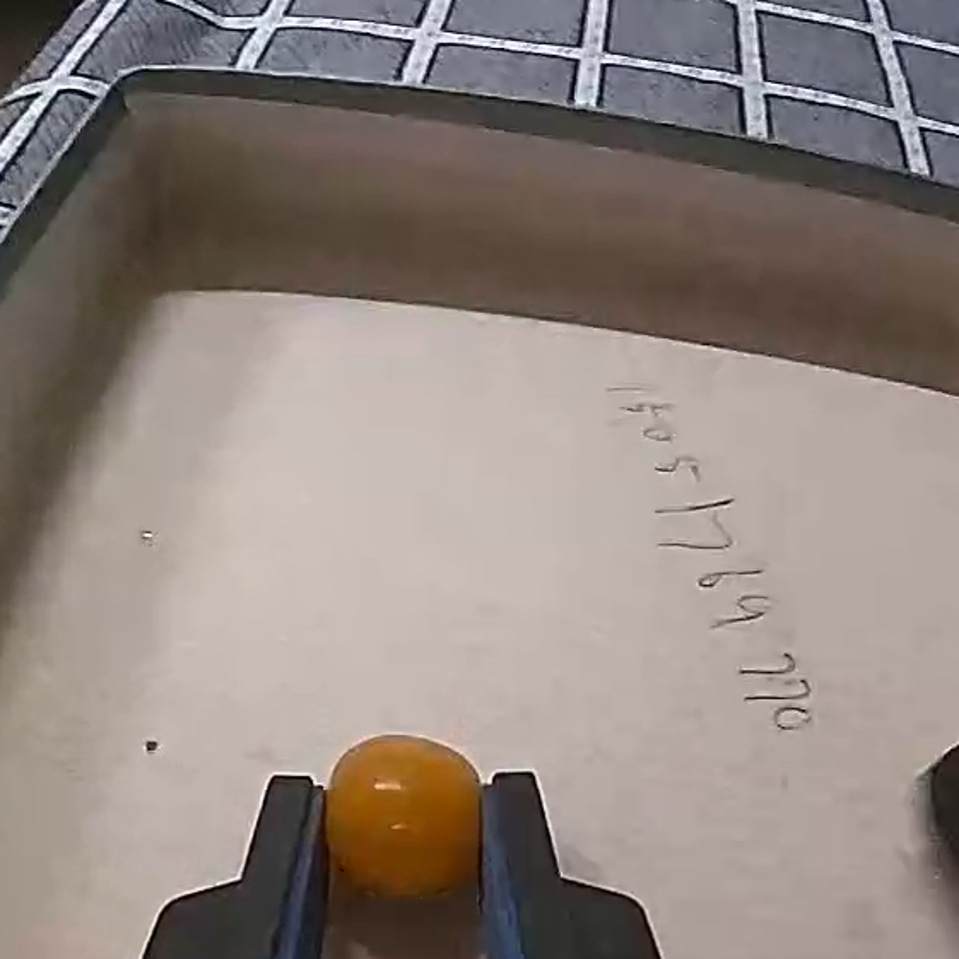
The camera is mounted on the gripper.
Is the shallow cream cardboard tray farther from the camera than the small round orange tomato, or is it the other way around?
shallow cream cardboard tray
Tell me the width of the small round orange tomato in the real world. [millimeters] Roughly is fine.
17
